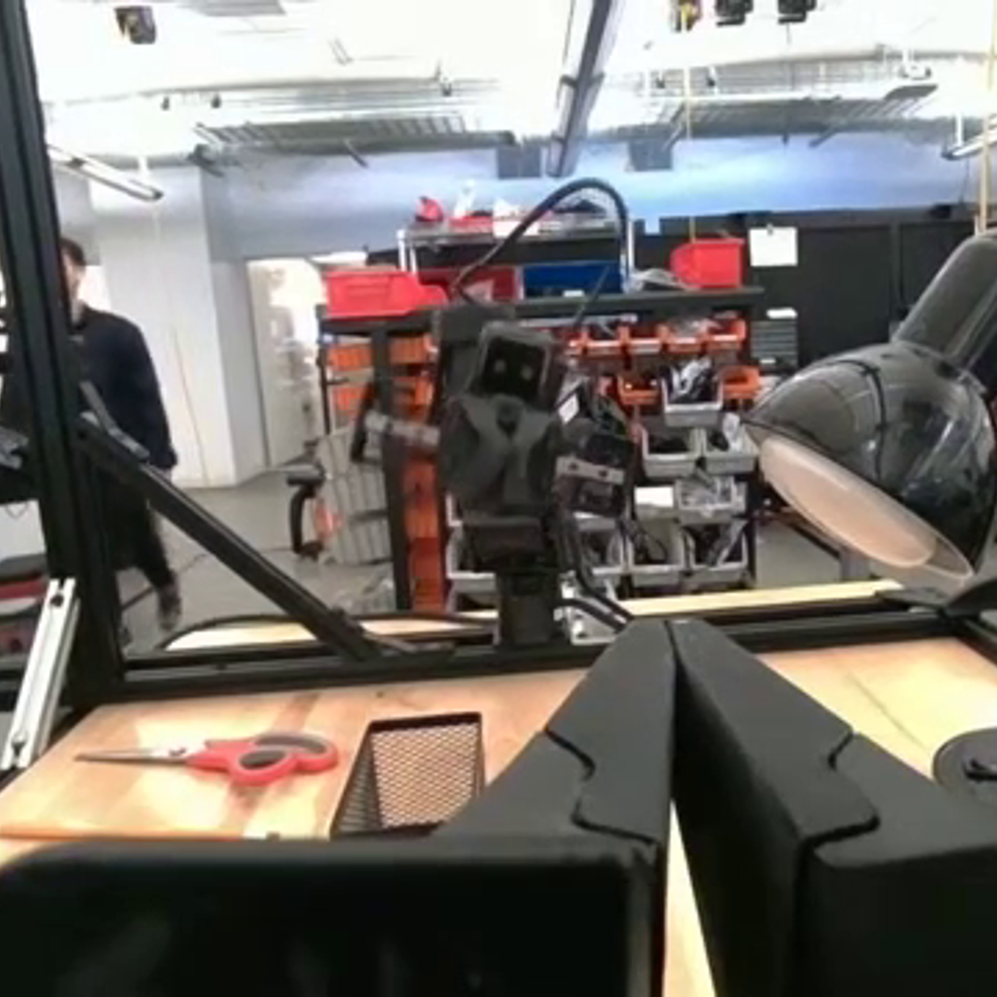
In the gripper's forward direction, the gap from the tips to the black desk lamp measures 28.6 cm.
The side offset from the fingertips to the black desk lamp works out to 12.2 cm right.
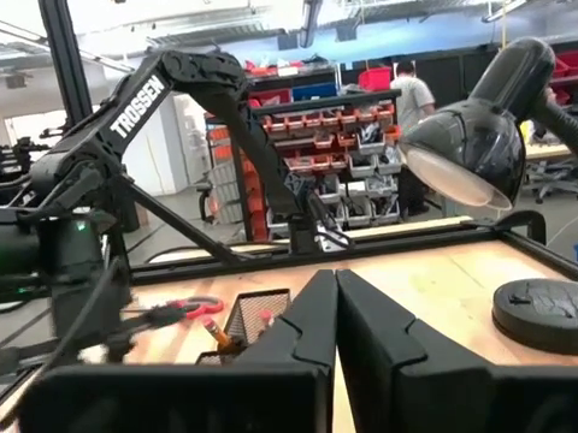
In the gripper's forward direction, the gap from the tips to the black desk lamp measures 25.3 cm.
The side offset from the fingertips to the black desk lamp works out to 27.1 cm right.
